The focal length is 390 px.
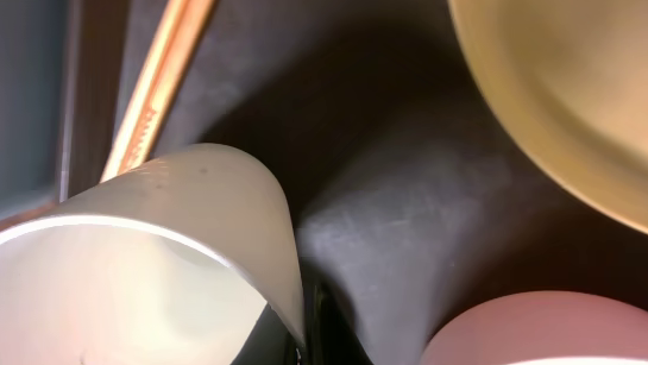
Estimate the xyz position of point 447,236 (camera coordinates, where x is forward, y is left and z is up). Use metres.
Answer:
(0.145, -0.045, -0.020)

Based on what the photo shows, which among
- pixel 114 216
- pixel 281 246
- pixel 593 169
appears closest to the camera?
pixel 114 216

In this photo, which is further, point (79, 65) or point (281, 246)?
point (79, 65)

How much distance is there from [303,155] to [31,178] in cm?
12.4

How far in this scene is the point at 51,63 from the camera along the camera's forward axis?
145 millimetres

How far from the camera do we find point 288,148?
5.78 inches

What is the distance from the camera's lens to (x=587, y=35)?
115 millimetres

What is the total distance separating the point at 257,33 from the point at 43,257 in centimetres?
9.5

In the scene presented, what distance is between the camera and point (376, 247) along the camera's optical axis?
0.153 metres

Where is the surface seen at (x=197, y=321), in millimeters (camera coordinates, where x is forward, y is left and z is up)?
(128, 42, -47)

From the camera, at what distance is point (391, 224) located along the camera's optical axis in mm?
148

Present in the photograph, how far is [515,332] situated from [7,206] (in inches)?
8.02

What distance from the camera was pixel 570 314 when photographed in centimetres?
12.5

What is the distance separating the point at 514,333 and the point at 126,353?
0.382 ft

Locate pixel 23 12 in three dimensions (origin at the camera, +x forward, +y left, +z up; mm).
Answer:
(126, 105, 60)

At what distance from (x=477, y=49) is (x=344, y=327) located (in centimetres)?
8.3

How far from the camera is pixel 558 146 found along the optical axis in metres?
0.118

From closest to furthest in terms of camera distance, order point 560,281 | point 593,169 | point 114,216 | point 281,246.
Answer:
point 114,216 → point 281,246 → point 593,169 → point 560,281

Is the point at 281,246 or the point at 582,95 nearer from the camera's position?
the point at 281,246

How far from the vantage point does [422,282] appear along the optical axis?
0.153 metres

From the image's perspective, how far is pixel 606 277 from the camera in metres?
0.138

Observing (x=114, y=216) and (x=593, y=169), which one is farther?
(x=593, y=169)

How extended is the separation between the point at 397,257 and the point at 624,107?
3.39 inches
